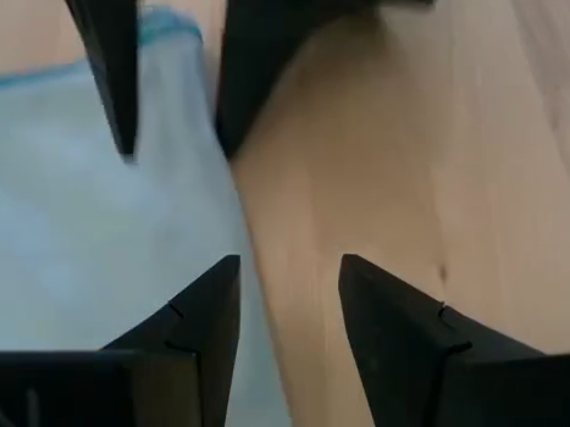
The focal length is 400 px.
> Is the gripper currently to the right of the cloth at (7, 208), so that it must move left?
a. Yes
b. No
a
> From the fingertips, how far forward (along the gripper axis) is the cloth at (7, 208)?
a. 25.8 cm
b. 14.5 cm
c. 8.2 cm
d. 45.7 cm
c
